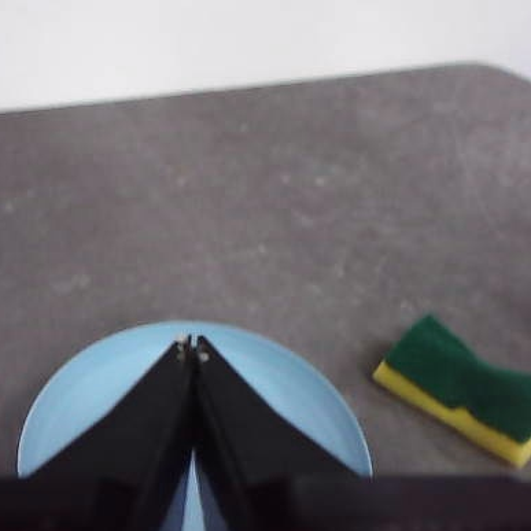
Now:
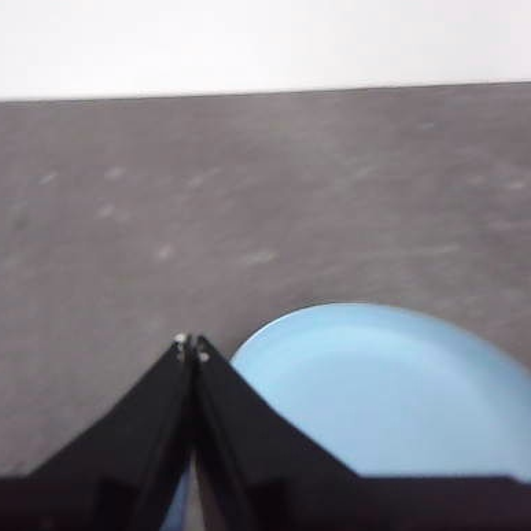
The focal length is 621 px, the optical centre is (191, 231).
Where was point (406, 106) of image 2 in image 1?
[224, 108]
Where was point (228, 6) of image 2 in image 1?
[33, 18]
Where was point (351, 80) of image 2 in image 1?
[171, 85]
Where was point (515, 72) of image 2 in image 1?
[322, 67]
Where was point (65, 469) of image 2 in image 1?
on the gripper
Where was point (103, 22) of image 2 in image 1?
out of view
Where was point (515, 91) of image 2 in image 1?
[323, 86]
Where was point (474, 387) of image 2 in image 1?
[271, 391]
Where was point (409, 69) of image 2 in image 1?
[225, 71]
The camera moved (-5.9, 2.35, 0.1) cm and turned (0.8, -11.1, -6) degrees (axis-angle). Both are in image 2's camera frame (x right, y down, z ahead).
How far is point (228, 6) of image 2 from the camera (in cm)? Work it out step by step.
Same point in image 1: (33, 18)
Lens distortion: small
Corrected for the turn = (33, 18) rotated by (-0.8, 11.1, 6) degrees = (179, 24)
Parallax in x = 179 − 228 = -49 px
Pixels from centre = 179 − 191 = -12 px
Depth = (focal length × move right − pixels from centre × move ahead) ÷ parallax = (621 × (-5.9) − (-12) × 0.1) ÷ (-49) = (-3663.9 − (-1.2)) ÷ (-49) = -3662.7 ÷ (-49) = 74.7 cm
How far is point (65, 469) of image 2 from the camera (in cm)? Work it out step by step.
Same point in image 1: it moves with the camera, so can't triangulate
Estimated depth ≈ 8.0 cm
